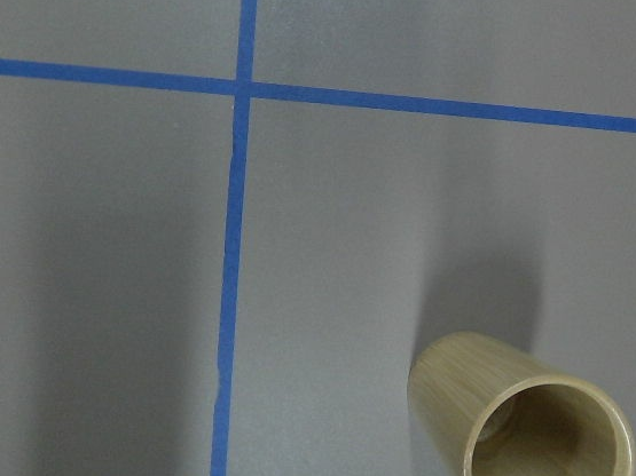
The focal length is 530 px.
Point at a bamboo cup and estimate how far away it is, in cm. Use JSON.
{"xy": [530, 445], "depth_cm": 32.9}
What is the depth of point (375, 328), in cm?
35.5
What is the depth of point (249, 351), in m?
0.346
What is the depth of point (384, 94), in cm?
35.5
